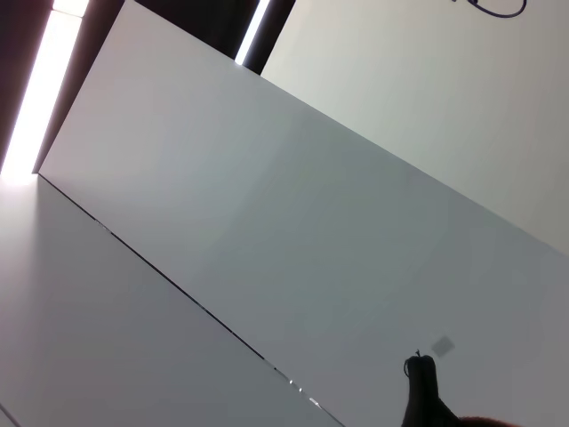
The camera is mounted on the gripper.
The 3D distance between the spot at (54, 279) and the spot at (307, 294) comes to 39.2 cm.
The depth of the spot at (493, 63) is 152.8 cm.
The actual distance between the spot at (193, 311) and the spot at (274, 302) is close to 13.9 cm.
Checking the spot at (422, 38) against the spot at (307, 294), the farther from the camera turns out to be the spot at (422, 38).
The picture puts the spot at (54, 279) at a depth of 84.1 cm.
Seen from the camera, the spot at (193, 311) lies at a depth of 91.0 cm.
